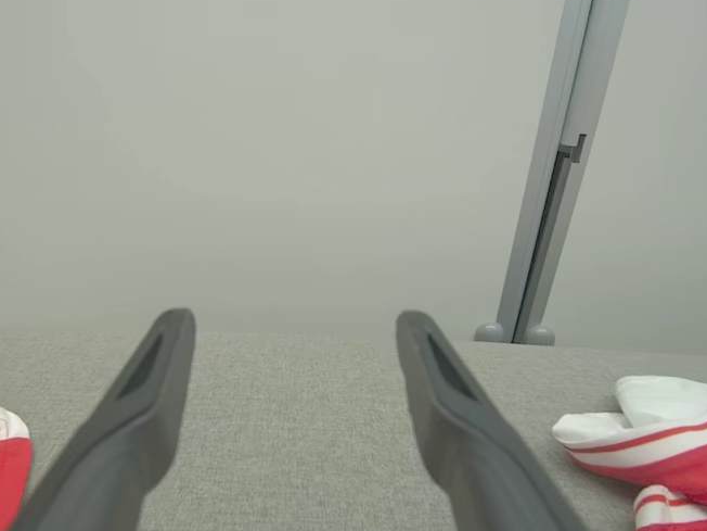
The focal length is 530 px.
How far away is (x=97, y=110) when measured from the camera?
63.0cm

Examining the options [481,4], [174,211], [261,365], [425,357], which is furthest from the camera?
[174,211]

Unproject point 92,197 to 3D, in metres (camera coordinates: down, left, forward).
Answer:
(-0.089, 0.338, 0.669)

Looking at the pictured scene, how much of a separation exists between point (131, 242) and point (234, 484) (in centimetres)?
50.7

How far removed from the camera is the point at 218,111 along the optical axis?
0.64 meters

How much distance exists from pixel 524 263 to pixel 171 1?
539 mm

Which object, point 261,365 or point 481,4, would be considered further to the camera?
point 481,4

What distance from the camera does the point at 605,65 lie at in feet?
2.09

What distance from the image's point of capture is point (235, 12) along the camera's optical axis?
1.969 feet

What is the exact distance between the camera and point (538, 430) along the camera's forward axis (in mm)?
332

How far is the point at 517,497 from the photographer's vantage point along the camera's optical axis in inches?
2.64

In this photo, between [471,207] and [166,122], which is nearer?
[166,122]

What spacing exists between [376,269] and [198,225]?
24.3 centimetres

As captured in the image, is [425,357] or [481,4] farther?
[481,4]

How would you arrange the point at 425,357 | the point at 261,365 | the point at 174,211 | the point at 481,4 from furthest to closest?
1. the point at 174,211
2. the point at 481,4
3. the point at 261,365
4. the point at 425,357

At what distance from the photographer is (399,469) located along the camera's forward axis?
0.946 ft

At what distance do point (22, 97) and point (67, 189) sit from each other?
0.12 meters

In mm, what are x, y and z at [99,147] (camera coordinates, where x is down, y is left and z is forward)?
(-148, 317, 647)

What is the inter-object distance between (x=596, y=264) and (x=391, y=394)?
1.579 ft

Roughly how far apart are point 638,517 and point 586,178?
0.51 m

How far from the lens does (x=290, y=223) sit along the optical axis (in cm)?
69.3

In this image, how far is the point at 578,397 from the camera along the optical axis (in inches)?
14.83

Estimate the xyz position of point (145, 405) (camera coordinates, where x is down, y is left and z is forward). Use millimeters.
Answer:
(21, 32, 78)
